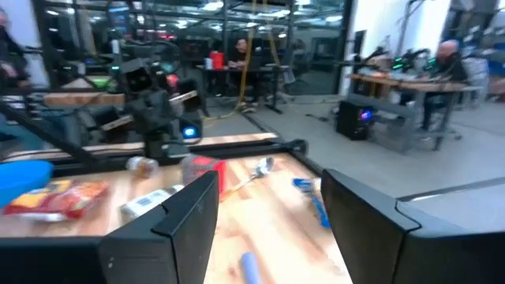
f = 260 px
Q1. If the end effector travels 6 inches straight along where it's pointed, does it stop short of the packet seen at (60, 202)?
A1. Yes.

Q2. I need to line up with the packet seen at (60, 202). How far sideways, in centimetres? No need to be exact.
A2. left: 32

